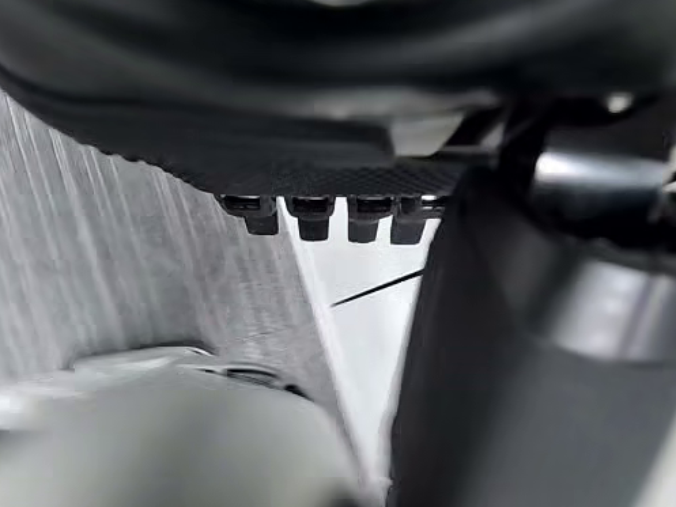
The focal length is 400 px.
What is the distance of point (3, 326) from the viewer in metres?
0.52

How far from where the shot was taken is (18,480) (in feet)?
0.21

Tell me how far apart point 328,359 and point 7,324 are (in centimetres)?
43.9

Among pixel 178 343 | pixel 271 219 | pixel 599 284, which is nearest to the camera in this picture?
pixel 599 284

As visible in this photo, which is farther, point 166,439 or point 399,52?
point 166,439

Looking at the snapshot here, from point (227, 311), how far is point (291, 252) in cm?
13.4

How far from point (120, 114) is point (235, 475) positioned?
0.07 meters

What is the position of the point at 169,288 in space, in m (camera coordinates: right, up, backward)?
(-0.244, -0.051, -0.581)

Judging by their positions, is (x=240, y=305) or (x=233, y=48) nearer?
(x=233, y=48)

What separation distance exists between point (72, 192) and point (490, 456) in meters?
0.66

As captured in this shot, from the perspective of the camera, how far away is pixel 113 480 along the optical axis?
0.07m

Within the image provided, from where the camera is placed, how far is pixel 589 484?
0.05 meters

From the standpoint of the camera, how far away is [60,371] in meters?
0.53

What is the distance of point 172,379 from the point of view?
117 millimetres

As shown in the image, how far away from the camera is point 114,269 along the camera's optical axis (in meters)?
0.57

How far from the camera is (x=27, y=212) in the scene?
555 mm

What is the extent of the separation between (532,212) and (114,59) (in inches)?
1.98

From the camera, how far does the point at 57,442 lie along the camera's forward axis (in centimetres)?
7.4

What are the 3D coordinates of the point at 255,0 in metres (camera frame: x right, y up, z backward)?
(-0.008, 0.025, -0.044)

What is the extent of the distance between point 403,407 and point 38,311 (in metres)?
0.63

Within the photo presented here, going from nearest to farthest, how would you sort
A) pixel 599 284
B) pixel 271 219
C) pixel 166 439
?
1. pixel 599 284
2. pixel 166 439
3. pixel 271 219

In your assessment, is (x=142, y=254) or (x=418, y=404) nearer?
(x=418, y=404)

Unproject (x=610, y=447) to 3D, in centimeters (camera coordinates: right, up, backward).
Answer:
(3.2, -2.3, -4.6)
